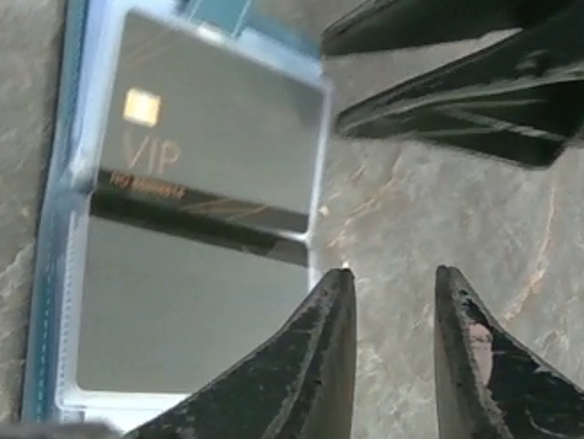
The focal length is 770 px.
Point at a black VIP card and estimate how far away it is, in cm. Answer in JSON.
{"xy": [215, 118], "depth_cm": 24.9}
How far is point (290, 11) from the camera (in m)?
0.299
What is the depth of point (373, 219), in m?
0.325
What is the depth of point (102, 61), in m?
0.217
